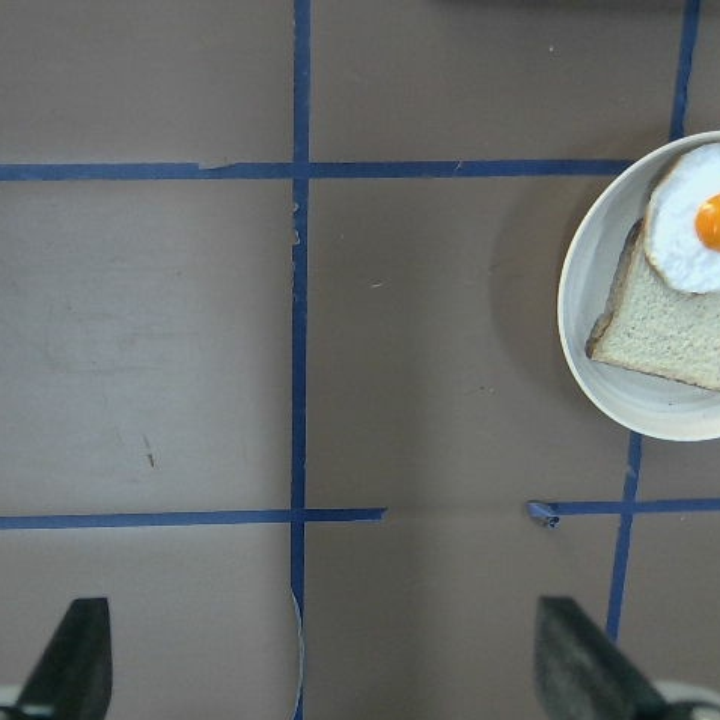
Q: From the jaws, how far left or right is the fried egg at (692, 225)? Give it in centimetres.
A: 24.9 cm to the right.
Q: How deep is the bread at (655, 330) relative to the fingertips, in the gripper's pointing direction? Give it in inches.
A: Roughly 11.9 in.
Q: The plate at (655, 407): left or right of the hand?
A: Right.
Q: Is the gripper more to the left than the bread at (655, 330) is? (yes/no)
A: Yes.
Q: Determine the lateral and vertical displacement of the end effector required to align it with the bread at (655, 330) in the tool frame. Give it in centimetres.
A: 24.1 cm to the right, 4.6 cm up.
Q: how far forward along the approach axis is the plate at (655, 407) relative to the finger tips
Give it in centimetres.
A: Roughly 31.9 cm.
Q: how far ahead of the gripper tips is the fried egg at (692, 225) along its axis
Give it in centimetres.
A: Roughly 28.5 cm.
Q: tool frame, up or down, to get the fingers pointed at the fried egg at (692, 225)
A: Up.
